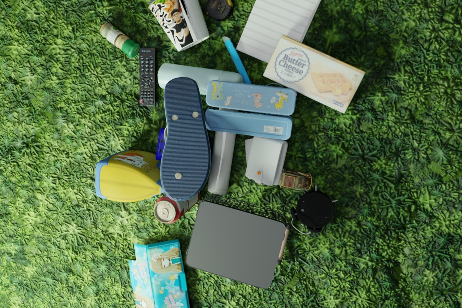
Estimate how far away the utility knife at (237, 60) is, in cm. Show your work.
Edges: (225, 36), (248, 83)
Physical size parallel to the image plane ≈ 13.0 cm
Apparent size = √((248 - 225)² + (83 - 36)²) = 52 px
Focal length ≈ 410 px
Distance = focal length · physical size / apparent size = 410 · 13.0 / 52 = 102.5 cm
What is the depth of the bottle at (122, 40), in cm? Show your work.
Edges: (101, 26), (138, 53)
Physical size parallel to the image plane ≈ 12.0 cm
Apparent size = √((138 - 101)² + (53 - 26)²) = 46 px
Distance = focal length · physical size / apparent size = 410 · 12.0 / 46 = 107.0 cm
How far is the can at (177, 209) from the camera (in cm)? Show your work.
Edges: (154, 205), (198, 201)
Physical size parallel to the image plane ≈ 11.0 cm
Apparent size = √((198 - 154)² + (205 - 201)²) = 44 px
Distance = focal length · physical size / apparent size = 410 · 11.0 / 44 = 102.5 cm
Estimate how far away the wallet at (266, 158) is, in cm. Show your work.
Edges: (266, 138), (266, 185)
Physical size parallel to the image plane ≈ 11.6 cm
Apparent size = 185 - 138 = 47 px
Distance = focal length · physical size / apparent size = 410 · 11.6 / 47 = 101.2 cm
